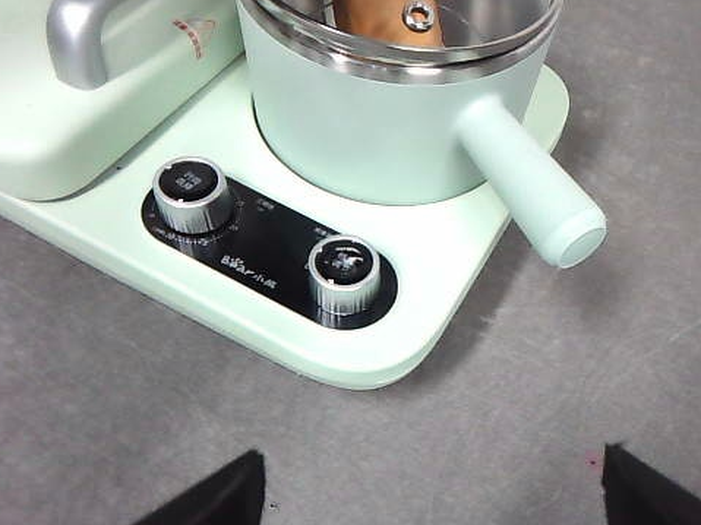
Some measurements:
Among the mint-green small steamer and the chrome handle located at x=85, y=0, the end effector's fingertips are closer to the mint-green small steamer.
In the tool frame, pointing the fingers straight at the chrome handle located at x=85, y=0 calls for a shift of 6.3 inches to the left and 3.8 inches up.
